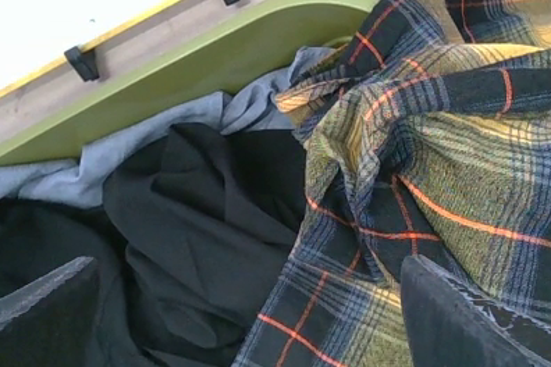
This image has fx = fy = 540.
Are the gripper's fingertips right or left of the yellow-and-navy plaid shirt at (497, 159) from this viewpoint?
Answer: left
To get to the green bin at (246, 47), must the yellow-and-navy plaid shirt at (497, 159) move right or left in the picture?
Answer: left
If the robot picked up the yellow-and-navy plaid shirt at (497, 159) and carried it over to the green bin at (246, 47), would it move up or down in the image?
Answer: up
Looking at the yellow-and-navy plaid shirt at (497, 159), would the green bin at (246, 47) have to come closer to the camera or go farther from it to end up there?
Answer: closer
